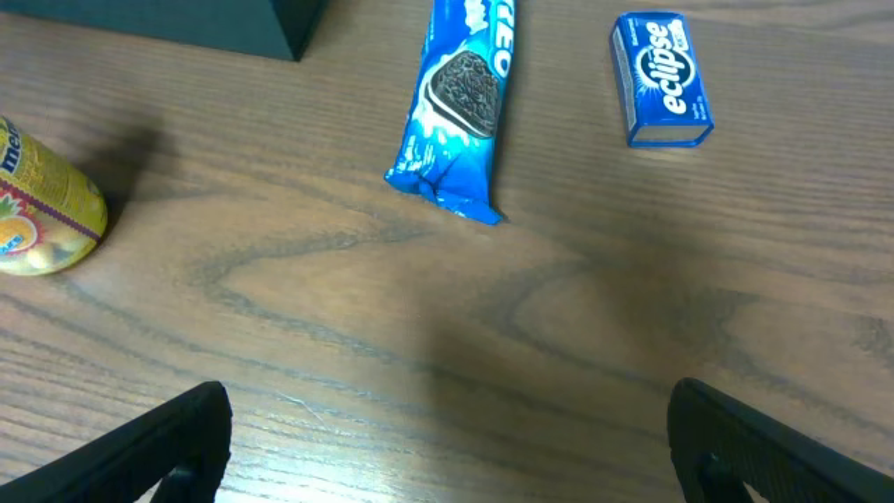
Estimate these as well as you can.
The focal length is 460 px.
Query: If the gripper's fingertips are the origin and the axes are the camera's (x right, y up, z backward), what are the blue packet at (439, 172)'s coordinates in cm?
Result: (-0.1, 6.8, -10.2)
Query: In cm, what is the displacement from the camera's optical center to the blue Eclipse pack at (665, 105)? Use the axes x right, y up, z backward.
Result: (11.2, 7.3, -22.7)
